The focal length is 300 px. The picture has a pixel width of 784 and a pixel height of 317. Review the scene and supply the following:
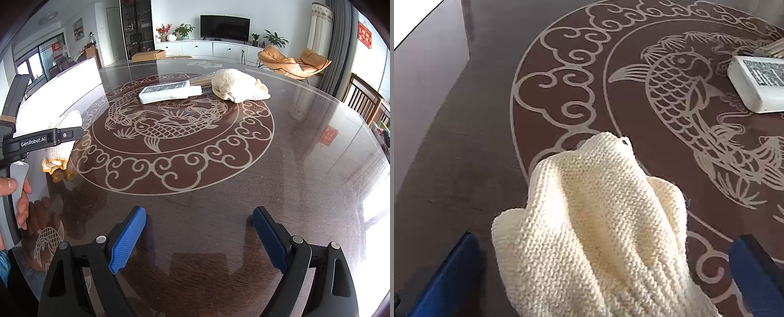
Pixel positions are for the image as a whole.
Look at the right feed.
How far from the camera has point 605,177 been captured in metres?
0.096

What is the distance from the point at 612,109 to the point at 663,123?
3.0 cm

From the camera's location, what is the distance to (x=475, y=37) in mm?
205

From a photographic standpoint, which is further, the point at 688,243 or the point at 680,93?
the point at 680,93

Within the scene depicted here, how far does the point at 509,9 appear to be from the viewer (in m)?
0.231

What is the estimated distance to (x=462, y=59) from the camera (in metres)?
0.188

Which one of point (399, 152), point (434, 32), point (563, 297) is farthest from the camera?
point (434, 32)

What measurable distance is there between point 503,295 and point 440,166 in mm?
71

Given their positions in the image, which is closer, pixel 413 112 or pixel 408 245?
pixel 408 245

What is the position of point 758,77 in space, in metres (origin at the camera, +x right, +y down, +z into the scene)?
(0.114, -0.055, 0.178)

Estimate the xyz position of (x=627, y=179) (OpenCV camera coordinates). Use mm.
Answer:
(12, 7, 96)

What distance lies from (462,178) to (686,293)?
10.9cm

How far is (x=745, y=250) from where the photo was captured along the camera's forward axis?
0.094 m

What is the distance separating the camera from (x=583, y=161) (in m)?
0.101

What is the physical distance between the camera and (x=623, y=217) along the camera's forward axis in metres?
0.087

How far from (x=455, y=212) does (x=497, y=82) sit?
0.087m

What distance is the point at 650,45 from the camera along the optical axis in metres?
0.214
